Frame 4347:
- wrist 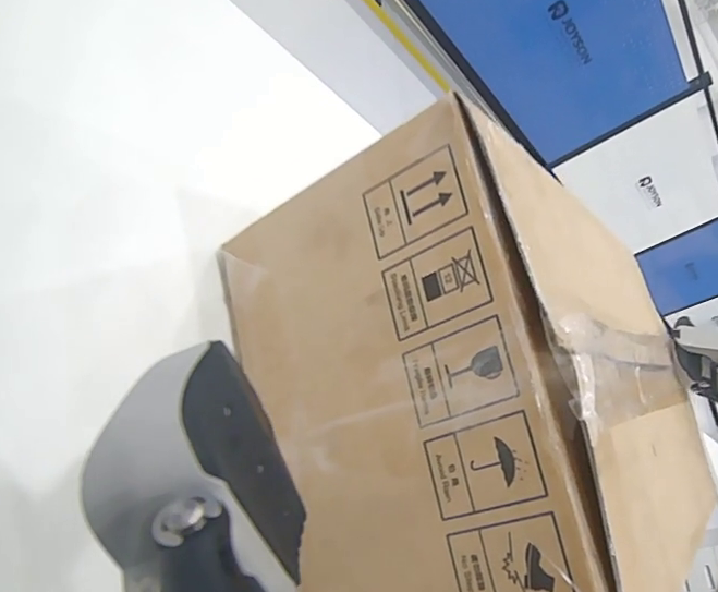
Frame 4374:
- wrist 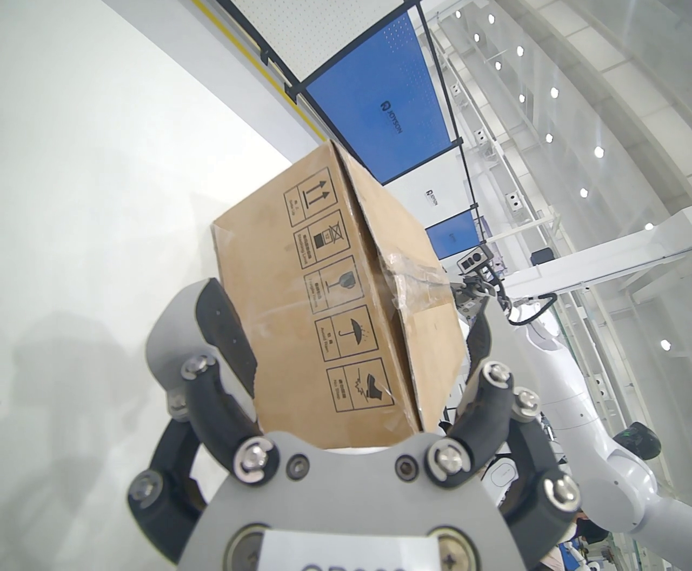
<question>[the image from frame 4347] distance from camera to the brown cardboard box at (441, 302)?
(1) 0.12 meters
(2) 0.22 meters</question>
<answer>2</answer>
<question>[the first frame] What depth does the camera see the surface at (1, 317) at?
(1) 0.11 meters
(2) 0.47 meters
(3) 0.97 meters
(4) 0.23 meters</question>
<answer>4</answer>
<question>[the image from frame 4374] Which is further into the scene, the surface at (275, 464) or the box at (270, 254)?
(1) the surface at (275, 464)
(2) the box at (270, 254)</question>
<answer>2</answer>
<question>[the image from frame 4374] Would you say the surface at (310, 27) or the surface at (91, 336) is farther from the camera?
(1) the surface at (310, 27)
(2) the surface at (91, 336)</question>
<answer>1</answer>
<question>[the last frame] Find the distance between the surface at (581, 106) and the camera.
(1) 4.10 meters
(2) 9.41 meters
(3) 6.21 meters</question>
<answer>1</answer>
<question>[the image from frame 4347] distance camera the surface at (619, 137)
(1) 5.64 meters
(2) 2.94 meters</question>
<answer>2</answer>
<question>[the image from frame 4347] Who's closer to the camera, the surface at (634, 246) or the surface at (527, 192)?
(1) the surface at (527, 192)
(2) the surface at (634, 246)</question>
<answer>1</answer>
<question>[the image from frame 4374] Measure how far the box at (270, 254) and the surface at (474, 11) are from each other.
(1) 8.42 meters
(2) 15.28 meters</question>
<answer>1</answer>
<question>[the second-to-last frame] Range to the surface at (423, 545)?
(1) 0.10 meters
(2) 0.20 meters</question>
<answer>2</answer>
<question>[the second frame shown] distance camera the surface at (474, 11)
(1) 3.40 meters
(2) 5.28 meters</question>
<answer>2</answer>
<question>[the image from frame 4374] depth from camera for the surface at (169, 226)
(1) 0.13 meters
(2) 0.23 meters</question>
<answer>2</answer>
